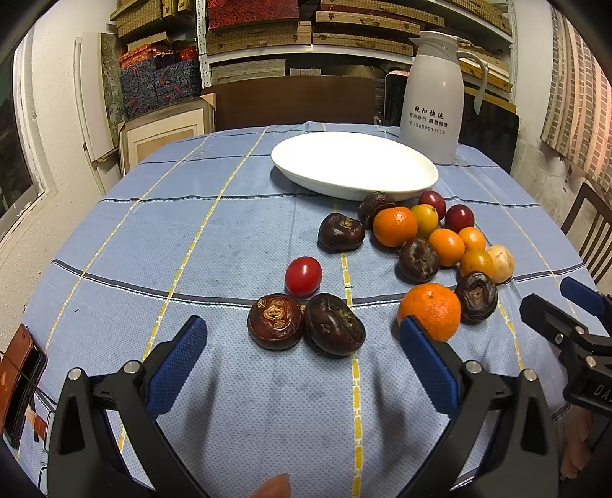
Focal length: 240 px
**Camera distance of the spot at (264, 348)?**
approx. 6.1 inches

**For this image, determine the depth of the small red tomato near (303, 276).**
approx. 6.9 inches

**distance from camera to the mandarin near (430, 310)?**
approx. 5.2 inches

**Estimate the true distance between the spot at (264, 110) and the mandarin near (430, 310).**
approx. 47.2 inches

